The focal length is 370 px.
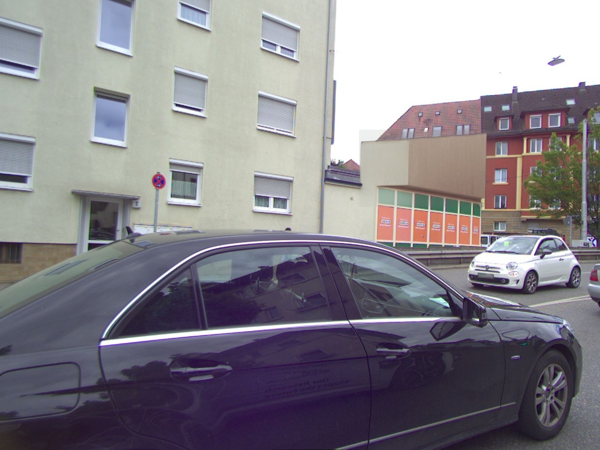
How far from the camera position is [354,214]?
52.6 feet

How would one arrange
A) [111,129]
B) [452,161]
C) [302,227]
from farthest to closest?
[452,161] → [111,129] → [302,227]

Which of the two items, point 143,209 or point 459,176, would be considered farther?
point 459,176

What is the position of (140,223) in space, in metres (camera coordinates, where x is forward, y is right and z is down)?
(11.55, -4.86, -0.04)

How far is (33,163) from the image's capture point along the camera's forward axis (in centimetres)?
1030

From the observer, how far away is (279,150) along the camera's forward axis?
1415 cm

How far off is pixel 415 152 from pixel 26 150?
4694cm

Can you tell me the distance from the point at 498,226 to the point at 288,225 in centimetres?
4074

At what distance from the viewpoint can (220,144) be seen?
13.0 m

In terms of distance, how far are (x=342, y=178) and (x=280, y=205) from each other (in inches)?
117

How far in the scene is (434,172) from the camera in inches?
1930

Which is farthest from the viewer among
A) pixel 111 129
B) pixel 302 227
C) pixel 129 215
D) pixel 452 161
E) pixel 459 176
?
pixel 459 176

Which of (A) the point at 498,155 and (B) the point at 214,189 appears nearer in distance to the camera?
(B) the point at 214,189

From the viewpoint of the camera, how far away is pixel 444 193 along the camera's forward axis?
18789 mm

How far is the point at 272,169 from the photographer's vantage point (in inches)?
549

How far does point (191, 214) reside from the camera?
12467mm

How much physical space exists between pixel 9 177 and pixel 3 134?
109cm

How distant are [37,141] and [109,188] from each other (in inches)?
80.4

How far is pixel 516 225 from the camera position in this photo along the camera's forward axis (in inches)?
1766

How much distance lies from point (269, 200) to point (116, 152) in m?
5.25

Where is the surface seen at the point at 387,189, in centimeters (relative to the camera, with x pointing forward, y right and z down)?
(1691, 406, -157)

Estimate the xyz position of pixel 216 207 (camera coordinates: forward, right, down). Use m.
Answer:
(12.89, -2.87, -0.56)

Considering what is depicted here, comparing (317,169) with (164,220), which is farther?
(317,169)
